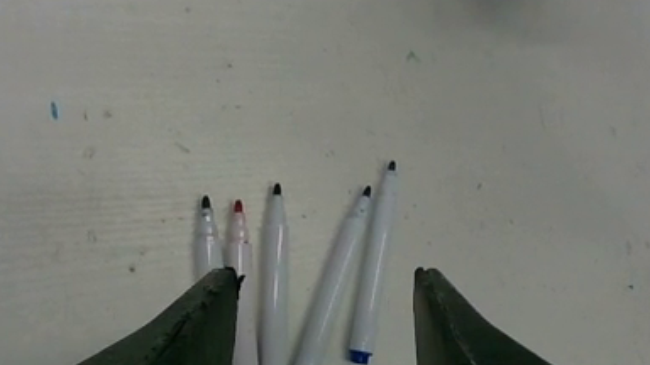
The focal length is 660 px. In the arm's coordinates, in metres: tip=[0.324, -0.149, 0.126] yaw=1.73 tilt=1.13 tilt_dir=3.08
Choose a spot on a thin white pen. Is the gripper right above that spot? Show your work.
Thin white pen: at (276, 232)
Spot straight below the gripper: (215, 299)
Offset right in the picture ~ 0.023 m
Offset up in the picture ~ 0.027 m
Picture right, in the arm's axes = (cos(yaw), sin(yaw)) = (cos(1.73), sin(1.73)) = (-0.159, 0.987)
Picture up, in the arm's axes = (-sin(yaw), cos(yaw)) = (-0.987, -0.159)
Move = offset right * picture right + offset up * picture up = 0.023 * (-0.159, 0.987) + 0.027 * (-0.987, -0.159) = (-0.030, 0.018) m
New position = tip + move = (0.324, -0.149) + (-0.030, 0.018) = (0.294, -0.131) m
Distance to move = sqrt((-0.030)**2 + 0.018**2) = 0.035 m
Lined up (within 0.02 m)? 0.035 >= 0.02, so no
